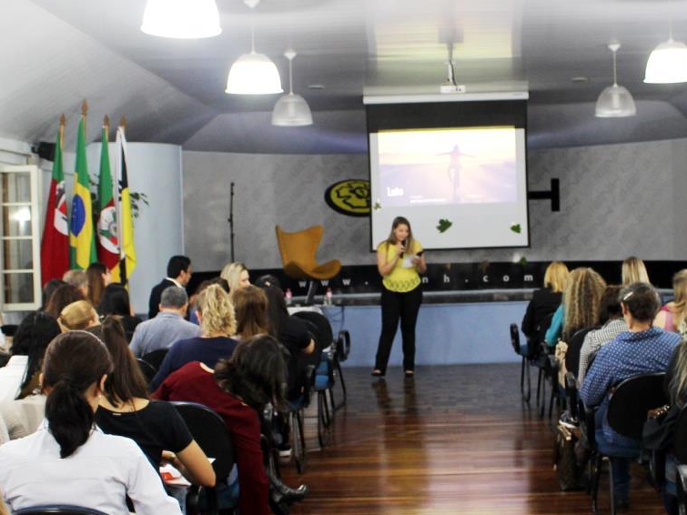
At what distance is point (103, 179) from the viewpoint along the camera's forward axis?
10.6 metres

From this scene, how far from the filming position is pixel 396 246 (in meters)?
11.4

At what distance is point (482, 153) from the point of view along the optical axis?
12765 mm

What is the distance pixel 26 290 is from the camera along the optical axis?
417 inches

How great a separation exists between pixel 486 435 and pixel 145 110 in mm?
6814

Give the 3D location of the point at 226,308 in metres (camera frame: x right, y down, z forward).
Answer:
(-0.57, 0.25, 5.21)

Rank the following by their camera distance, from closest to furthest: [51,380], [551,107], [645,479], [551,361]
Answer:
[51,380]
[645,479]
[551,361]
[551,107]

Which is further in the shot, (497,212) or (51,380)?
(497,212)

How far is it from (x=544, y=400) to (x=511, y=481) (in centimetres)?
303

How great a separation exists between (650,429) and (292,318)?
120 inches

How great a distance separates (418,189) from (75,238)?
4.23m

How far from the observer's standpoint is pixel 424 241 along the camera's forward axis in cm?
1267

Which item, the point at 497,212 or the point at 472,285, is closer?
the point at 497,212

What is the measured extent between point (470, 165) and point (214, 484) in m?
9.51

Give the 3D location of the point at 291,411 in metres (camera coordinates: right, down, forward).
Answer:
(-0.32, 0.95, 6.56)

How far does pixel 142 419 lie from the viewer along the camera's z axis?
11.3 ft

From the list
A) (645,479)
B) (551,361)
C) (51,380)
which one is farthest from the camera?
(551,361)

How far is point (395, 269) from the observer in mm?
11354

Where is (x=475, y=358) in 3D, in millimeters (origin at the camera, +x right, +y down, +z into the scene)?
(1546, 1176, 12254)

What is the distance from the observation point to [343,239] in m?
17.1

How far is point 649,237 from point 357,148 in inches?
190

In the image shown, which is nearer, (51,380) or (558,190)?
(51,380)

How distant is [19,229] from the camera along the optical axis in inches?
419
